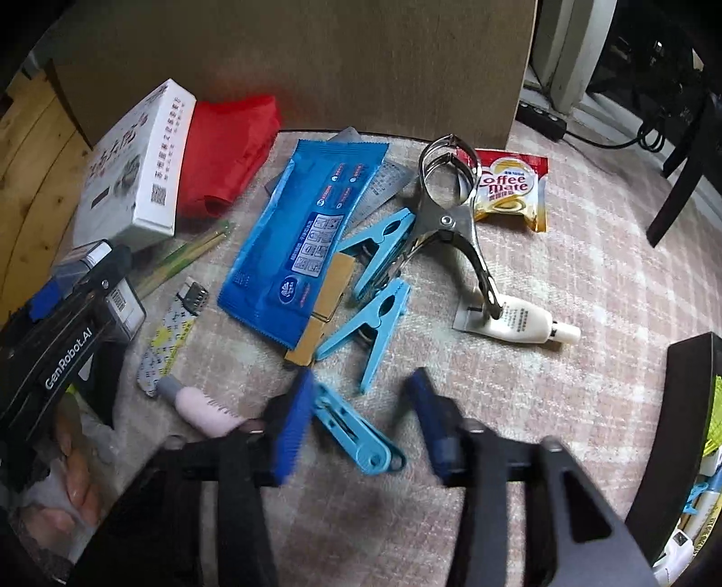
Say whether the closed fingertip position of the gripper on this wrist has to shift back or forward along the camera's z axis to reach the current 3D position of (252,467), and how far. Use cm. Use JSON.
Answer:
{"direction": "back", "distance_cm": 6.6}

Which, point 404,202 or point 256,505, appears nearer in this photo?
point 256,505

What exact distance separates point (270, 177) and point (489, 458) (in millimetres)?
193

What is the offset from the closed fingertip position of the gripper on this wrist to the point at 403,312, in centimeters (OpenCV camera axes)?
(1.8, -3.1, 0.1)

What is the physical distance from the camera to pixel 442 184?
0.499 feet

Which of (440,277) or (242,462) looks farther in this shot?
(440,277)

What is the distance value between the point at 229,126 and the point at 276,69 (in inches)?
2.13

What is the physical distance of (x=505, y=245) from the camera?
0.137m

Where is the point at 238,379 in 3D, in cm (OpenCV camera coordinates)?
(-6.6, 4.2, 13.4)

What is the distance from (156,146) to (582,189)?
27.6 cm

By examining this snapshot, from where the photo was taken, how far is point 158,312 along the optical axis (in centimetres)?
15.3

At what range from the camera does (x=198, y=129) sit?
0.486ft

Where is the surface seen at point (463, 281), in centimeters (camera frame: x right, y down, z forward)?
(5.1, -1.0, 13.4)

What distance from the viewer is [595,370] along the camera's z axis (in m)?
0.110

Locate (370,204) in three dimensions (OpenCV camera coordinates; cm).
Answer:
(0.4, -5.3, 14.8)

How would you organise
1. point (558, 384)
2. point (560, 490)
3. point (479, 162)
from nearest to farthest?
1. point (560, 490)
2. point (558, 384)
3. point (479, 162)

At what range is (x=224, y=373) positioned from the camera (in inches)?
5.35

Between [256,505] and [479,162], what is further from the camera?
[479,162]

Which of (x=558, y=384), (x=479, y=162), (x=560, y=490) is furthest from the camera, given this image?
(x=479, y=162)

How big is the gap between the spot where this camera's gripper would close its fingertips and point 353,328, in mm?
25

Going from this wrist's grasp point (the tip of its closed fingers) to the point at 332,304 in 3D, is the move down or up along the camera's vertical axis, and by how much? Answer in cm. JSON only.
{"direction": "up", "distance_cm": 3.5}

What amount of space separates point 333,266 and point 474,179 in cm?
9.2

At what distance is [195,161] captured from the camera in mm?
146

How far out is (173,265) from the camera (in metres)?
0.160

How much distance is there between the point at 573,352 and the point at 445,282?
0.083m

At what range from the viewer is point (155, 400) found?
136 mm

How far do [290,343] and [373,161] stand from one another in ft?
0.353
